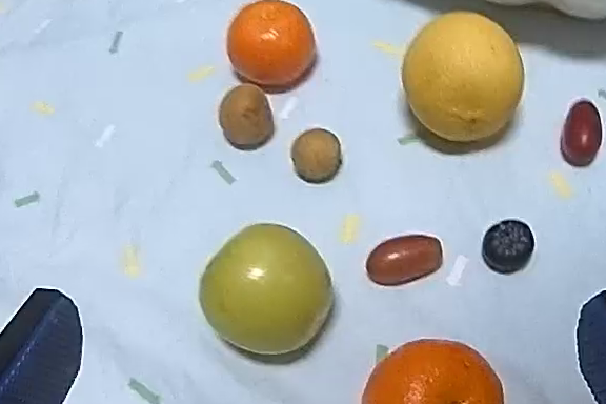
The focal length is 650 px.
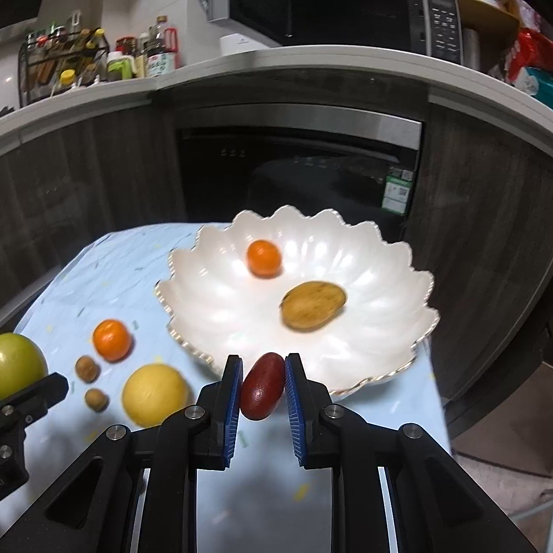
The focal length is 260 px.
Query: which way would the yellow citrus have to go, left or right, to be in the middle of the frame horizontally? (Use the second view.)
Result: right
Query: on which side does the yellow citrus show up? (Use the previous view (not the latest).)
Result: right
